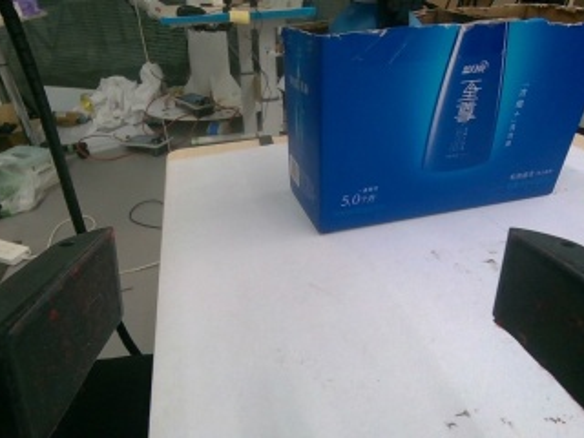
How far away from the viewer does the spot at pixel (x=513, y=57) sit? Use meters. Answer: 0.313 m.
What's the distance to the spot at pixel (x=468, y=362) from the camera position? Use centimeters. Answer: 23.8 cm.
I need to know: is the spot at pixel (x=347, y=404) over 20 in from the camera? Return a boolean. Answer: False
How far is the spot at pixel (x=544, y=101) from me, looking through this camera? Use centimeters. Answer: 33.8 cm.
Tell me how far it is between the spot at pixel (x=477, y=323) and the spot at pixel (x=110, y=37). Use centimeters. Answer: 297.4 cm.
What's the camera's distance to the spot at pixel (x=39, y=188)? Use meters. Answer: 2.043 m.
